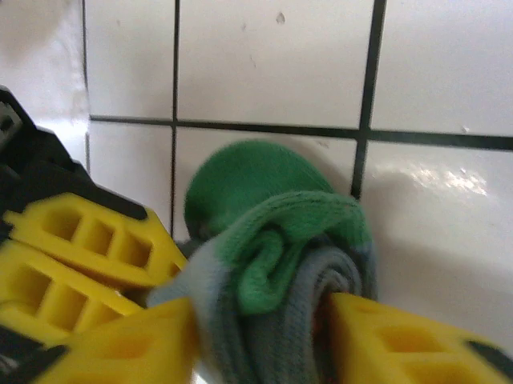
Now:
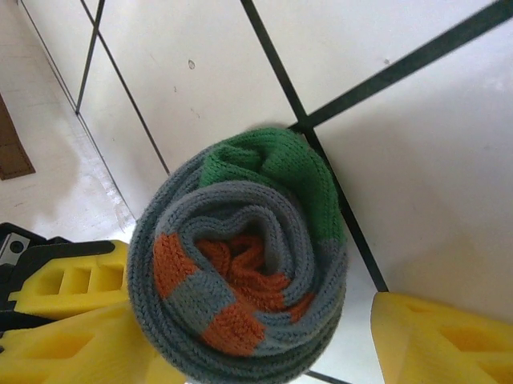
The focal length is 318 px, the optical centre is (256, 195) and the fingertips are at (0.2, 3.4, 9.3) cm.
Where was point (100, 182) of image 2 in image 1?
[70, 57]
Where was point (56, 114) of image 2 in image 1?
out of view
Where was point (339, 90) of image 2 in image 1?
[411, 127]
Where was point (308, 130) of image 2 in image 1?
[361, 139]
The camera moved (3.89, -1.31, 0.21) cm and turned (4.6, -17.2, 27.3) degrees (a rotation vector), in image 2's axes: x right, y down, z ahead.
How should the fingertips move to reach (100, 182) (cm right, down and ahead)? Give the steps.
Same point in image 1: (70, 57)
Lens distortion: small
Corrected for the turn = (70, 57) rotated by (-4.6, 17.2, -27.3) degrees = (152, 166)
Shift in x = 152 − 100 = 52 px
Pixels from centre = 152 − 256 = -104 px
Depth = (focal length × move right − pixels from centre × move ahead) ÷ shift = (318 × 3.89 − (-104) × 0.21) ÷ 52 = (1237.02 − (-21.84)) ÷ 52 = 1258.86 ÷ 52 = 24.2 cm
Right of the camera = (x − centre x) × depth ÷ focal length = (100 − 256) × 24.2 ÷ 318 = -11.9 cm
Down from the camera = (y − centre y) × depth ÷ focal length = (182 − 195) × 24.2 ÷ 318 = -1.0 cm
From the fingertips = (right, down, depth) − fingertips = (-11.9, -1.0, 24.2) − (0.2, 3.4, 9.3) = (-12.1, -4.4, 14.9) cm
Is that point where the fingertips would close? no
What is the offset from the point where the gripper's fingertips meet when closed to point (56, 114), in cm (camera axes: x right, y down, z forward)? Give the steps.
Same point in image 1: out of view, so can't triangulate
Estimated depth ≈ 23.3 cm
Right of the camera ≈ -14.8 cm
Down from the camera ≈ -6.1 cm
From the fingertips = (right, down, depth) − fingertips = (-14.8, -6.1, 23.3) − (0.2, 3.4, 9.3) = (-15.0, -9.5, 14.0) cm
Is that point where the fingertips would close? no
